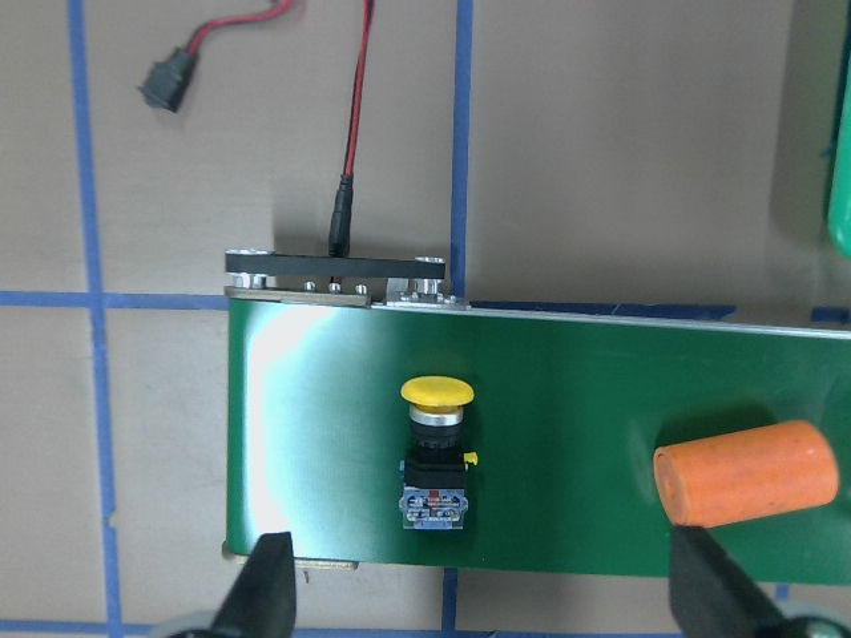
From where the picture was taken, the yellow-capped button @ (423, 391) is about 0.337 m away.
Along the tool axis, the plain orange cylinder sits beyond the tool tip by 0.166 m.
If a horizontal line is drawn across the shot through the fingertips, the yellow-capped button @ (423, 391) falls above it.
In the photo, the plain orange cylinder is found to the right of the gripper.
